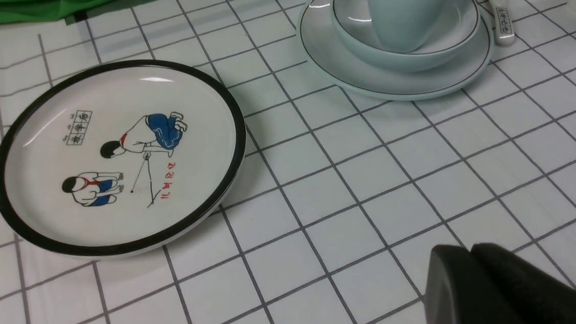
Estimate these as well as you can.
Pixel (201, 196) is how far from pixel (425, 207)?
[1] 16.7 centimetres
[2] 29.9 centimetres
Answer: 1
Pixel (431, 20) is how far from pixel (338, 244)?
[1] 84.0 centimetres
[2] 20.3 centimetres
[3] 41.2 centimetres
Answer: 2
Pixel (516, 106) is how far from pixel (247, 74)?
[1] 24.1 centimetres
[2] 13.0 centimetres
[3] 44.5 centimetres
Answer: 1
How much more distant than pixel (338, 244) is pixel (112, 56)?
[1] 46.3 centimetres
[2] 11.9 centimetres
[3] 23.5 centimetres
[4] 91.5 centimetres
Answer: 2
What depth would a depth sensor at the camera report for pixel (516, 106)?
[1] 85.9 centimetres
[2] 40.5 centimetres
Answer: 2
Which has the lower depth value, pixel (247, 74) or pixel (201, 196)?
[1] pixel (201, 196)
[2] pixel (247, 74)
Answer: 1
